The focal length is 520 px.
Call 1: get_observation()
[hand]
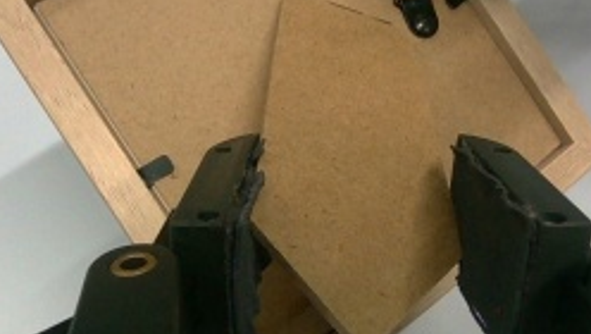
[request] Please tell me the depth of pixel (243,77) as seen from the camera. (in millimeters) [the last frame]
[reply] 116
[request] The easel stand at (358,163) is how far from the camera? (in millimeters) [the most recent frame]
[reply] 93
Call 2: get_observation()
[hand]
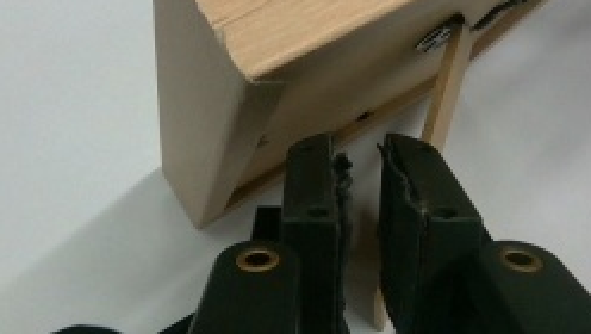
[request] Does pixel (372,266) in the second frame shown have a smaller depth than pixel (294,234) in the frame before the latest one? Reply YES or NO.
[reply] NO
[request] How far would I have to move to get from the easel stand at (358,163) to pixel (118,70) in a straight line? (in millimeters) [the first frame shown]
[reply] 56
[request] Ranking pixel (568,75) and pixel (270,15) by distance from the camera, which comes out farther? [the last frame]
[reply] pixel (568,75)
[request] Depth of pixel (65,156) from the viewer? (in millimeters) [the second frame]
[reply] 192
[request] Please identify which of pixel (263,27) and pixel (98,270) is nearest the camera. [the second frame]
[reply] pixel (263,27)
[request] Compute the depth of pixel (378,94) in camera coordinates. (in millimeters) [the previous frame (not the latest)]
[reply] 107
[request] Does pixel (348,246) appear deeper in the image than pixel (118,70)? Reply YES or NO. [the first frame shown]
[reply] NO
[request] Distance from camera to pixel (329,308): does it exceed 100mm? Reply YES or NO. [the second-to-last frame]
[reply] NO
